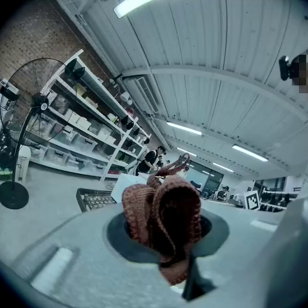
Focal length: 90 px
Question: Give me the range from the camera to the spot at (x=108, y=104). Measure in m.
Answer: 2.156 m

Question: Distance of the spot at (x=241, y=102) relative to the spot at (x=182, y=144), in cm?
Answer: 387.3 cm

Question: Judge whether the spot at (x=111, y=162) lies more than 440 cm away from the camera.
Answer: nope

